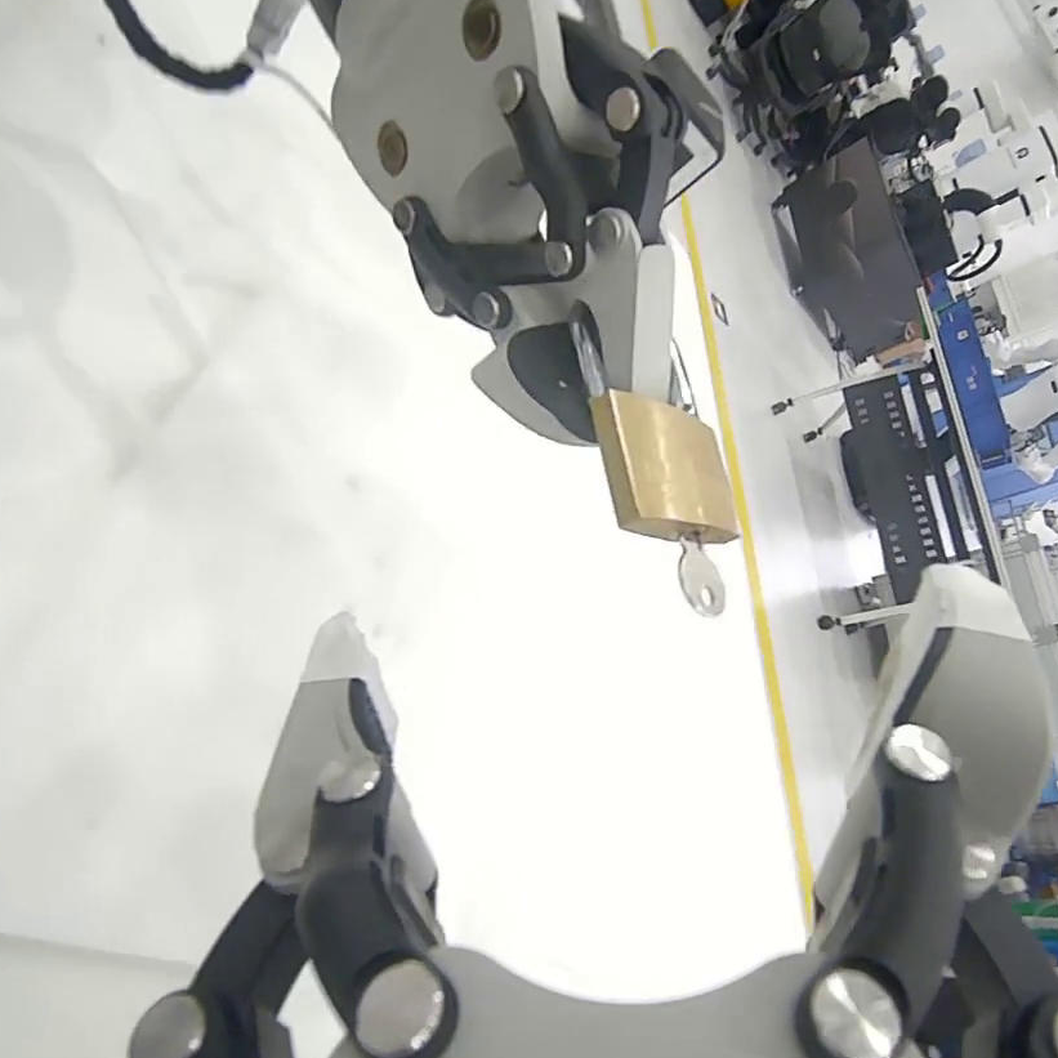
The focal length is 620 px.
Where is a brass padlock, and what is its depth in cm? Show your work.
Location: (666, 463)
Edges: (648, 398), (683, 542)
Size in pixels = √((683 − 648)² + (542 − 398)²) = 148 px
True size ≈ 3.7 cm
Depth = focal length × true size / size in pixels = 620 × 3.7 / 148 = 15.5 cm
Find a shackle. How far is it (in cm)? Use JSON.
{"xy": [583, 343], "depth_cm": 15.4}
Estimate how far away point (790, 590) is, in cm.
255.4
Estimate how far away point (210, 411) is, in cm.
25.6
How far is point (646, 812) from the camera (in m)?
0.414
